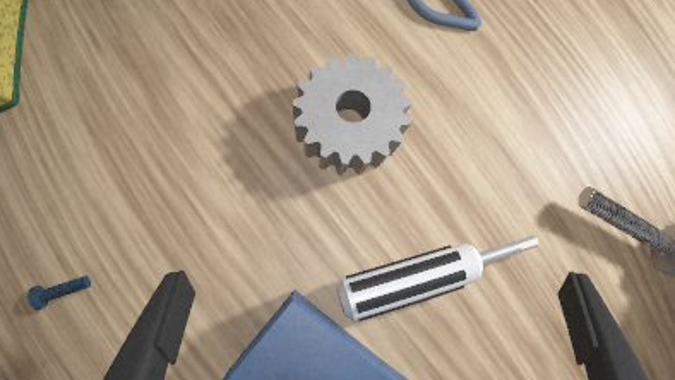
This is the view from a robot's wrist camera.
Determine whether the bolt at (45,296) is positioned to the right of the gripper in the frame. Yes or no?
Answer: no
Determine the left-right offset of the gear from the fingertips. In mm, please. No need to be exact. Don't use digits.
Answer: left by eight millimetres
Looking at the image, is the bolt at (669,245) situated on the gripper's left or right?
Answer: right
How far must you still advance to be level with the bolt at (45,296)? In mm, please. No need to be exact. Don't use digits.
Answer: seventeen millimetres
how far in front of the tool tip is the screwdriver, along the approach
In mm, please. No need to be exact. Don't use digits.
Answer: thirty-eight millimetres
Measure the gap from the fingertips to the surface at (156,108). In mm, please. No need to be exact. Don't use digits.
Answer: one hundred forty-one millimetres
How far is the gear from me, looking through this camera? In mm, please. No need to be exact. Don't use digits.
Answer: one hundred seventy-one millimetres
